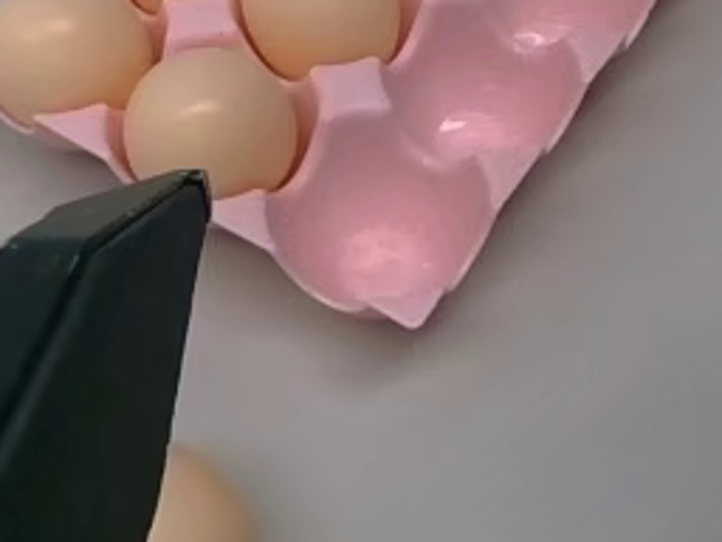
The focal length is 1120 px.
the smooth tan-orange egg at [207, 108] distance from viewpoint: 23.5 centimetres.
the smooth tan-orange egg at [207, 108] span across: 3.6 centimetres.
